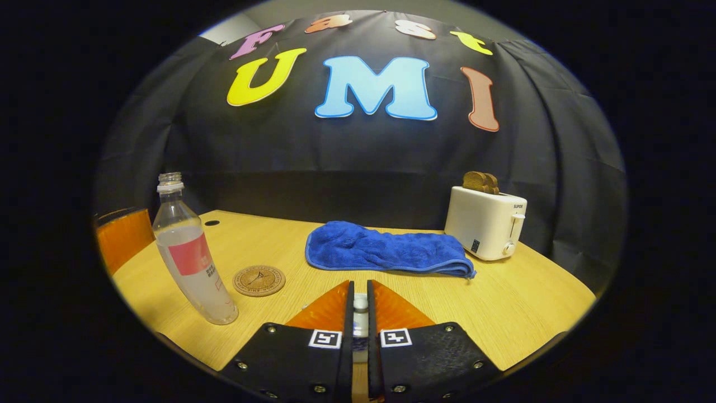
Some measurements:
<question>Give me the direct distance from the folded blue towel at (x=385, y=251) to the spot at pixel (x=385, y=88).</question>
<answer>52.9 centimetres</answer>
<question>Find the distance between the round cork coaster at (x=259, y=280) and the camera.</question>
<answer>21.9 centimetres</answer>
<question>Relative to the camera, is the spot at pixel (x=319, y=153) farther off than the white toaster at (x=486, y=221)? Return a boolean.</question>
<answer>true</answer>
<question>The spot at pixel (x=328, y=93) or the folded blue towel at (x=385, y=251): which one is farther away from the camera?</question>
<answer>the spot at pixel (x=328, y=93)</answer>
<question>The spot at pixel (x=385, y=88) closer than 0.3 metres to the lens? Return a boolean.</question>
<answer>false</answer>
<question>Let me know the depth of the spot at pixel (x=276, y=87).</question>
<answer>42.2 centimetres</answer>
